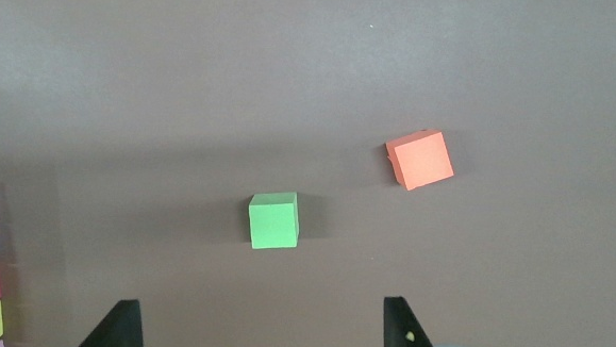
> Of the green cube at pixel <272, 211> or the orange block at pixel <419, 157>, which one would someone be wrong to call the one on the right in this photo?
the green cube
> If the orange block at pixel <419, 157> slides left in the image, does the sideways gap between it and the green cube at pixel <272, 211> get smaller?
yes
